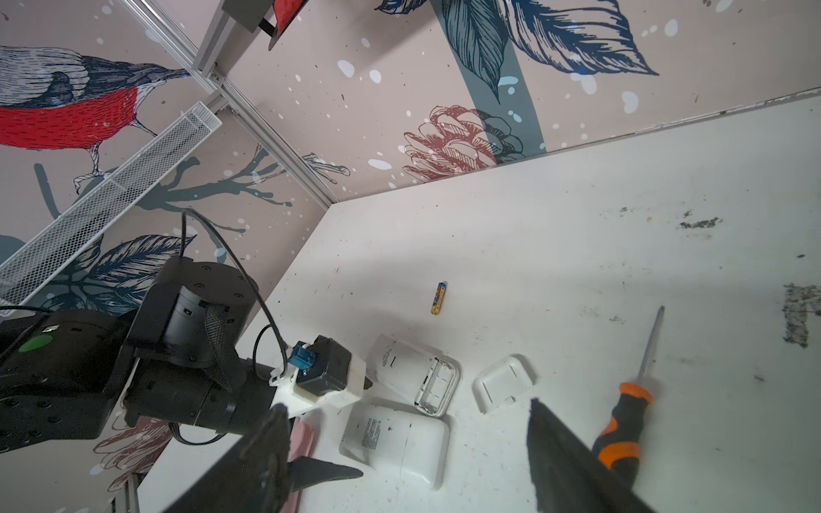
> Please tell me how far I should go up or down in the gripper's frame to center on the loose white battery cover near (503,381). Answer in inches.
The up/down move of the end effector in its own frame that lines it up with the loose white battery cover near (503,381) is 5.7 inches down.
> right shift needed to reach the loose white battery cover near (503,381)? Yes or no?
Yes.
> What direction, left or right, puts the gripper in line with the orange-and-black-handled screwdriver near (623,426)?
Right, I think.
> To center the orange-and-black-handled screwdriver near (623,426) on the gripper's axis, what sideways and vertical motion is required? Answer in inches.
Move the gripper 5.9 inches right and 4.1 inches down.
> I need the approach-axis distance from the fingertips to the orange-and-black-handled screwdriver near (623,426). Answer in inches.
Close to 2.5 inches.
